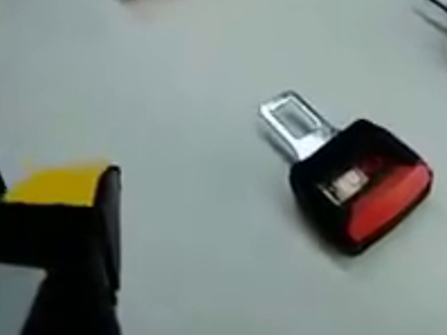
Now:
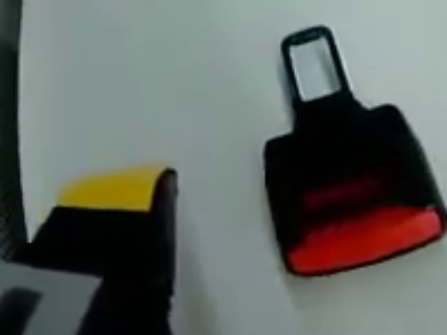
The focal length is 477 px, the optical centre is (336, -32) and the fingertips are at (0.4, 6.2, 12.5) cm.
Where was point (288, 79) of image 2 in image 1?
[273, 132]
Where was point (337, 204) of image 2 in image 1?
[359, 184]
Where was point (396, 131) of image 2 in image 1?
[375, 131]
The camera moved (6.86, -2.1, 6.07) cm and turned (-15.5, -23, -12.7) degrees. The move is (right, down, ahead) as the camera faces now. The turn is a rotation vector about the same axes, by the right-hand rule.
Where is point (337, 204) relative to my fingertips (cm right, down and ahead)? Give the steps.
In image 1: (359, 184)
Lens distortion: large, but it has little effect on this depth
Corrected for the turn = (359, 184) rotated by (15.5, 23, 12.7) degrees = (518, 74)
Disparity in x = 518 − 337 = 181 px
Pixels from centre = 518 − 336 = 182 px
Depth = (focal length × move right − pixels from centre × move ahead) / disparity = (477 × 6.86 − 182 × 6.07) / 181 = (3272.22 − 1104.74) / 181 = 2167.48 / 181 = 12.0 cm
Right of the camera ≈ 0.0 cm
Down from the camera ≈ 6.5 cm
Offset = (right, down, depth) − fingertips = (0.0, 6.5, 12.0) − (0.4, 6.2, 12.5) = (-0.4, 0.3, -0.5) cm
Between the fingers? yes
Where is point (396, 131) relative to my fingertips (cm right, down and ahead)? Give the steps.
In image 1: (375, 131)
Lens distortion: small
Corrected for the turn = (375, 131) rotated by (15.5, 23, 12.7) degrees = (550, 32)
Disparity in x = 550 − 396 = 154 px
Pixels from centre = 550 − 336 = 214 px
Depth = (focal length × move right − pixels from centre × move ahead) / disparity = (477 × 6.86 − 214 × 6.07) / 154 = (3272.22 − 1298.98) / 154 = 1973.24 / 154 = 12.8 cm
Right of the camera ≈ 1.7 cm
Down from the camera ≈ 4.6 cm
Offset = (right, down, depth) − fingertips = (1.7, 4.6, 12.8) − (0.4, 6.2, 12.5) = (1.3, -1.6, 0.3) cm
Between the fingers? maybe
